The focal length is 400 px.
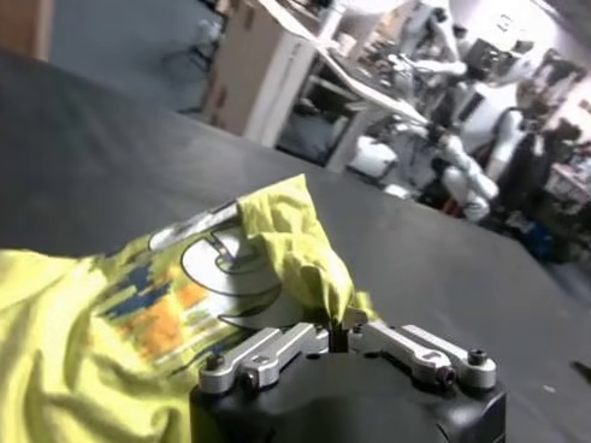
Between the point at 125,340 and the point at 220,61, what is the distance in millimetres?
1607

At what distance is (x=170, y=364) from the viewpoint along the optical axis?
23.5 centimetres

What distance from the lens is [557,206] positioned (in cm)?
299.4

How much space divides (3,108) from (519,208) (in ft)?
10.79

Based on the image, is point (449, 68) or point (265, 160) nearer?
point (265, 160)

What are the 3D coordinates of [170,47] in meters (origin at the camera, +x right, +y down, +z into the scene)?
(-1.061, -1.479, 3.420)

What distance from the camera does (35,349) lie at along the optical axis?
21.8 cm

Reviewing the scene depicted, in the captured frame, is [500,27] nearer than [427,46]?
No

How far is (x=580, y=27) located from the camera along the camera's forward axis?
5.65 meters

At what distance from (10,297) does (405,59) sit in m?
2.74

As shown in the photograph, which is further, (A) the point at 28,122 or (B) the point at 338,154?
(B) the point at 338,154

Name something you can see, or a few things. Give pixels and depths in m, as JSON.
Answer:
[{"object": "cloth", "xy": [114, 313], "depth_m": 0.252}]

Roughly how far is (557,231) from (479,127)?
151.3 centimetres

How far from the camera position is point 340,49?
1.76 meters

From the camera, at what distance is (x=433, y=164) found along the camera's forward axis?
220.0 centimetres

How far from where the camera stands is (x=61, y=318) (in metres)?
0.24

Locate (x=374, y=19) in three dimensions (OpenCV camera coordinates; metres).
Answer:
(0.460, -1.162, 2.251)

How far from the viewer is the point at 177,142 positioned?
508mm
